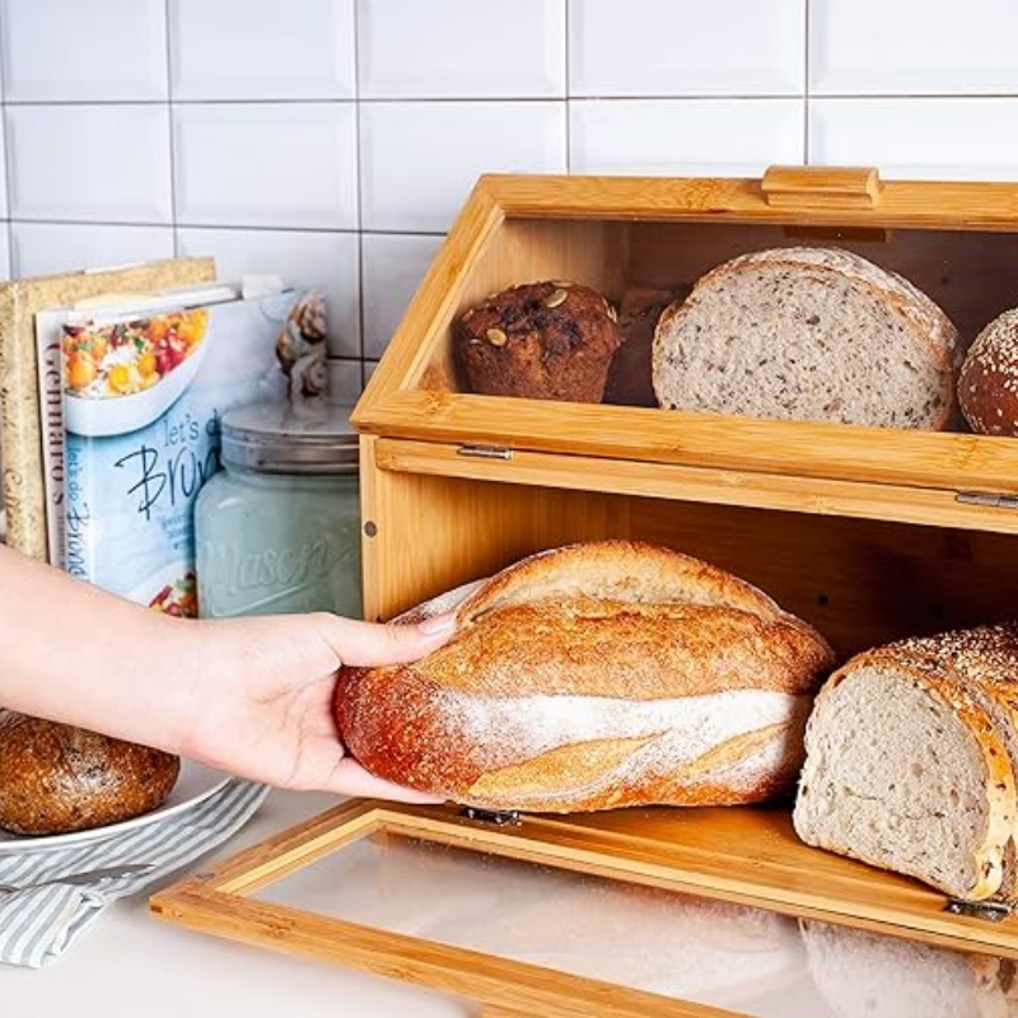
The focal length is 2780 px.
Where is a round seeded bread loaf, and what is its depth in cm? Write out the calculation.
Location: (808, 344)
Opposite edges: (655, 331), (956, 354)
Span in pixels = √((956 − 655)² + (354 − 331)²) = 302 px
True span ≈ 15.1 cm
Depth = focal length × true span ÷ span in pixels = 2780 × 15.1 ÷ 302 = 139.0 cm
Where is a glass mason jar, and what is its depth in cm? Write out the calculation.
Location: (281, 515)
Opposite edges: (266, 612), (297, 406)
Span in pixels = √((297 − 266)² + (612 − 406)²) = 208 px
True span ≈ 12.5 cm
Depth = focal length × true span ÷ span in pixels = 2780 × 12.5 ÷ 208 = 167.1 cm
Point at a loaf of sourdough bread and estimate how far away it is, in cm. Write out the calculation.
Location: (596, 690)
Opposite edges: (336, 713), (829, 667)
Span in pixels = √((829 − 336)² + (713 − 667)²) = 495 px
True span ≈ 24.8 cm
Depth = focal length × true span ÷ span in pixels = 2780 × 24.8 ÷ 495 = 139.3 cm
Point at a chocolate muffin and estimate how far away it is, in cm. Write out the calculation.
Location: (540, 342)
Opposite edges: (457, 346), (621, 339)
Span in pixels = √((621 − 457)² + (346 − 339)²) = 164 px
True span ≈ 8.5 cm
Depth = focal length × true span ÷ span in pixels = 2780 × 8.5 ÷ 164 = 144.1 cm
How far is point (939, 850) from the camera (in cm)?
133.2
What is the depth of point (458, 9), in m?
1.655
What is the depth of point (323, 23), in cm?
170.6
